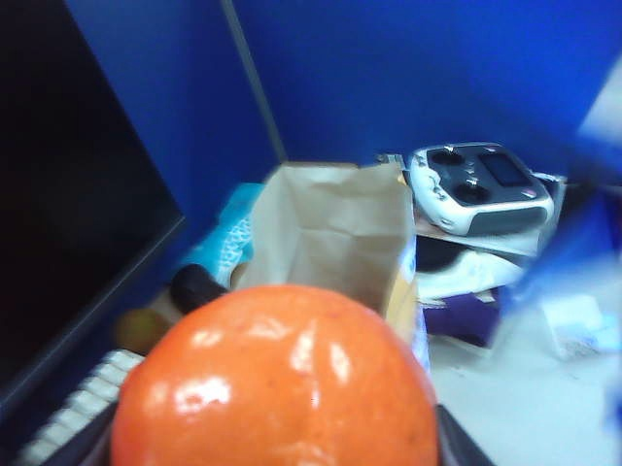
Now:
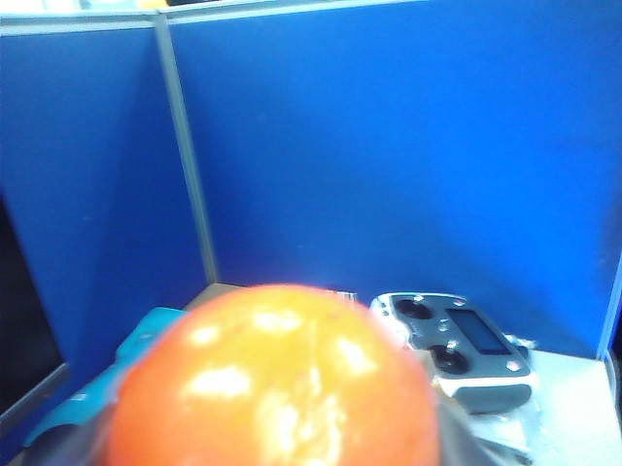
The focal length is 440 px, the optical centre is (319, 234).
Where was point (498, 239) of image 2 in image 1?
[525, 83]
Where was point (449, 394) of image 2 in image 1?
[468, 220]
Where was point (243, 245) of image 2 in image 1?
[302, 122]
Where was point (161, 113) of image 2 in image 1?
[213, 11]
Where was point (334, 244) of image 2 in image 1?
[379, 110]
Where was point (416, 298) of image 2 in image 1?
[450, 150]
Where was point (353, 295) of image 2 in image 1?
[399, 156]
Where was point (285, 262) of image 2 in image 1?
[339, 133]
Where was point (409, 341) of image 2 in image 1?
[439, 183]
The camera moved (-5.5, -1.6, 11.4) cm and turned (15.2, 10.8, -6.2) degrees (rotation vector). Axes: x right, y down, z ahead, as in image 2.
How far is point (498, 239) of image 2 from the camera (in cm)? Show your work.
Match in image 1: (525, 83)
Lens distortion: small
With the camera's turn undone = (525, 83) rotated by (-15.2, -10.8, 6.2) degrees = (431, 227)
Shift in x = 431 - 498 = -67 px
Pixels from centre = 431 - 319 = 112 px
Depth = (focal length · move right - pixels from centre · move ahead) / shift = (440 · (-5.5) - 112 · 11.4) / (-67) = (-2420 - 1276.8) / (-67) = -3696.8 / (-67) = 55.2 cm
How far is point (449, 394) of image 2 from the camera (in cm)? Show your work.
Match in image 1: (468, 220)
Lens distortion: small
With the camera's turn undone = (468, 220) rotated by (-15.2, -10.8, 6.2) degrees = (377, 348)
Shift in x = 377 - 449 = -72 px
Pixels from centre = 377 - 319 = 58 px
Depth = (focal length · move right - pixels from centre · move ahead) / shift = (440 · (-5.5) - 58 · 11.4) / (-72) = (-2420 - 661.2) / (-72) = -3081.2 / (-72) = 42.8 cm
